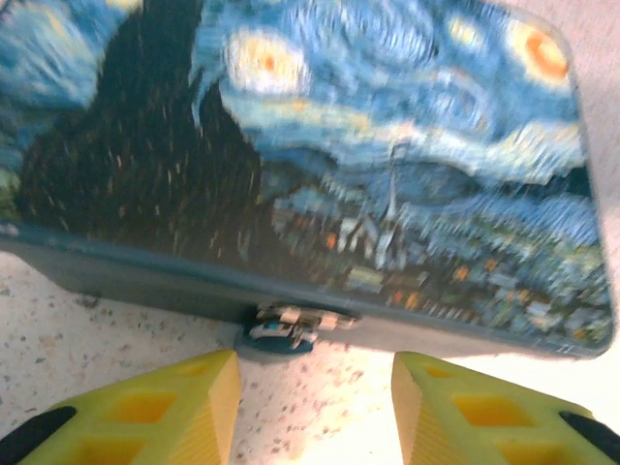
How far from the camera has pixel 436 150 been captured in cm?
10.8

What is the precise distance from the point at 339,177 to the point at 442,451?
0.062m

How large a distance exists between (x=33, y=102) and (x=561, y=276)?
138mm

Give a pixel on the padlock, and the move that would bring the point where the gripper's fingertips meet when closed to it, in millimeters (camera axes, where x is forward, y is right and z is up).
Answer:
(286, 327), offset (11, -8, 8)

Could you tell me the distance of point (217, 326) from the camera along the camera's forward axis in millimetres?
145

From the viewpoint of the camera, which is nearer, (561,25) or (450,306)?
(450,306)

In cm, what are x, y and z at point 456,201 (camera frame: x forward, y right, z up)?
(10.3, 4.0, 0.8)

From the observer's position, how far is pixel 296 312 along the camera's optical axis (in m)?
0.090

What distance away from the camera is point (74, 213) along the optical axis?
0.242 feet

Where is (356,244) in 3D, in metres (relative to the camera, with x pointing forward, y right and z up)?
(0.090, 0.011, -0.003)

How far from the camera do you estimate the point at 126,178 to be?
7.9 centimetres

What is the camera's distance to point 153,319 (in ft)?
0.458

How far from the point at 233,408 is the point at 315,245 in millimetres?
45

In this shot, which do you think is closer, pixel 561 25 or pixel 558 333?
pixel 558 333

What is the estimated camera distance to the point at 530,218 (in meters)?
0.110

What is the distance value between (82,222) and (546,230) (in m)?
0.120

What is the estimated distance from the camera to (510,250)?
0.103m

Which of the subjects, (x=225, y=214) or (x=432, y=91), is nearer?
(x=225, y=214)
